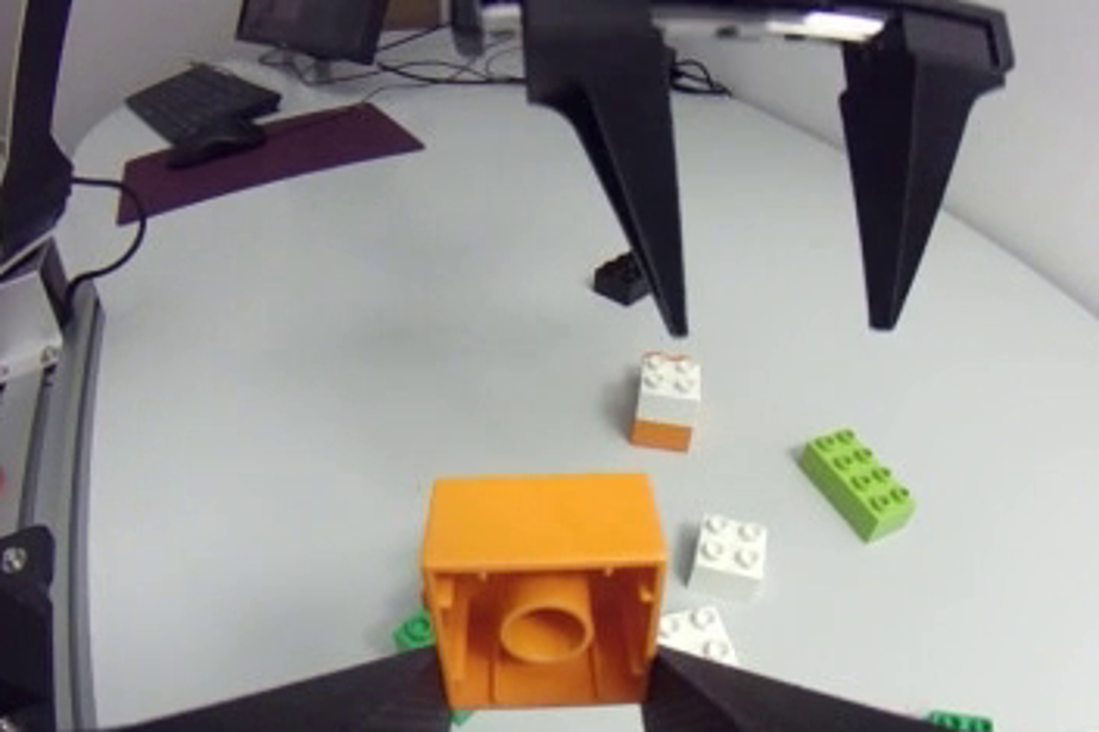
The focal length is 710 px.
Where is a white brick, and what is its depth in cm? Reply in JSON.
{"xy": [726, 571], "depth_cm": 30.4}
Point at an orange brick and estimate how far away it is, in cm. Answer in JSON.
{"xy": [540, 552], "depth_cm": 8.9}
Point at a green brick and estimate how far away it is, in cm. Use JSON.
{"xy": [851, 478], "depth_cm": 35.0}
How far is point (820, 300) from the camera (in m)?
0.518
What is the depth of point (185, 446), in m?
0.371
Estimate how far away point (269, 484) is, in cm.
35.4
